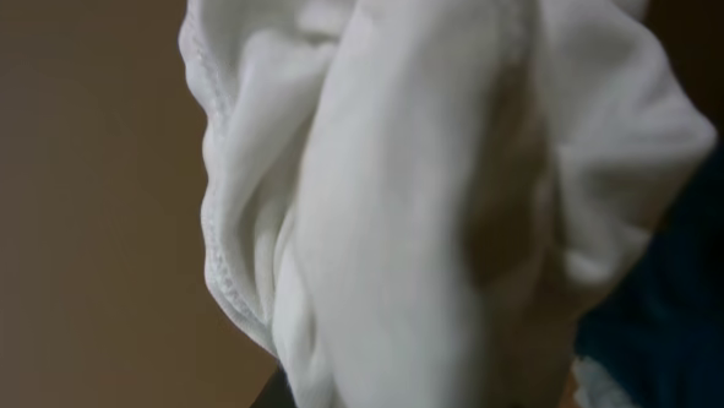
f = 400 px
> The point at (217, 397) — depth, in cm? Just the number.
49.7
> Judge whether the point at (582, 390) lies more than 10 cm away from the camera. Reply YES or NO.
YES
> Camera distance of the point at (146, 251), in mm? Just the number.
359
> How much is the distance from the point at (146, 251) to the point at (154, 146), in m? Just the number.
0.112
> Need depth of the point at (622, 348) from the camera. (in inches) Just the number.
10.0
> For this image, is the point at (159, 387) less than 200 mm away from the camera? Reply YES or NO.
NO
